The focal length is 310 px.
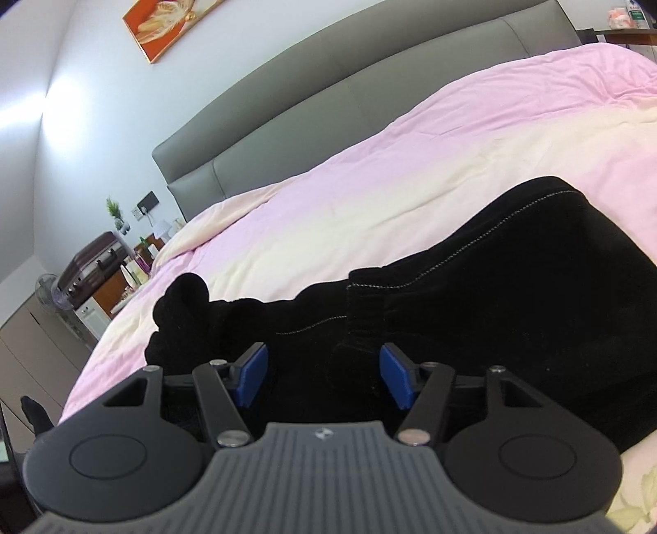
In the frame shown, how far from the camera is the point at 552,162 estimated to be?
294 millimetres

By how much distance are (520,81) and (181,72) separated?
141.0cm

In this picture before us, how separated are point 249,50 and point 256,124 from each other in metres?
0.390

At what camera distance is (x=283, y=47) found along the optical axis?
101.7cm

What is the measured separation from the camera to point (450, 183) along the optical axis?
15.47 inches

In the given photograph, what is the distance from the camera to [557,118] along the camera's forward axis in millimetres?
384

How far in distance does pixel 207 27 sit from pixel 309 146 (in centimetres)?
83.1

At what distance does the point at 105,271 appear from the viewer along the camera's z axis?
155.2cm

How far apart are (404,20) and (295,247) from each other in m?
0.940

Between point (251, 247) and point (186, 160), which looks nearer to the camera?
point (251, 247)

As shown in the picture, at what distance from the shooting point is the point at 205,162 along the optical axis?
47.50 inches

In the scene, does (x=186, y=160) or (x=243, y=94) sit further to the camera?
(x=186, y=160)

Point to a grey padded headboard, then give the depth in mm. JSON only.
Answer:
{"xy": [369, 102], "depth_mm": 915}

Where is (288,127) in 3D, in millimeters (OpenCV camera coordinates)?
(-143, -541, 1033)

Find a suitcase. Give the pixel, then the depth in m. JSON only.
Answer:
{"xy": [99, 259], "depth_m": 1.535}

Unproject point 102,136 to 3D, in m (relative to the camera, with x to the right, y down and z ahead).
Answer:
(-1.353, -0.825, 1.335)

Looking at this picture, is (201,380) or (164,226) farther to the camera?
(164,226)

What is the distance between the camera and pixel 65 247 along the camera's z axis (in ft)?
6.074

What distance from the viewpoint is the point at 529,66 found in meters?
0.490

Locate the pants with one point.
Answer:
(513,296)
